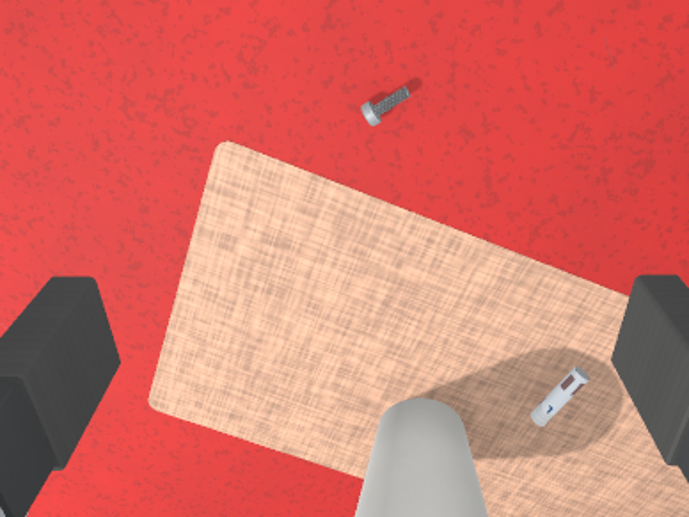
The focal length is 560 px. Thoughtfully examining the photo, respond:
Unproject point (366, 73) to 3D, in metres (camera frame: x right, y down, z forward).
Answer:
(0.011, -0.089, 0.263)

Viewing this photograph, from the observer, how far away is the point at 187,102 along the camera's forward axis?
0.922ft

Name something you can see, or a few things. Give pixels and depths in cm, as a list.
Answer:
- battery (560, 395): 33.0 cm
- bolt (384, 105): 26.2 cm
- cup (421, 493): 28.3 cm

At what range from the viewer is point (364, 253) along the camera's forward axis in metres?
0.310

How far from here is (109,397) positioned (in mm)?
386

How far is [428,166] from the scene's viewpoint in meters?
0.282

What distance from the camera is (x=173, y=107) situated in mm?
283

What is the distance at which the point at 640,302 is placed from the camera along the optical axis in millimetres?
109

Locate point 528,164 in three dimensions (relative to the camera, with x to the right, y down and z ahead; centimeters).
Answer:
(9.3, -4.8, 27.5)

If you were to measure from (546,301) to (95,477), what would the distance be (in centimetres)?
34.5

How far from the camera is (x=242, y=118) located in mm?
281

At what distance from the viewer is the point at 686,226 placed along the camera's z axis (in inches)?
11.04
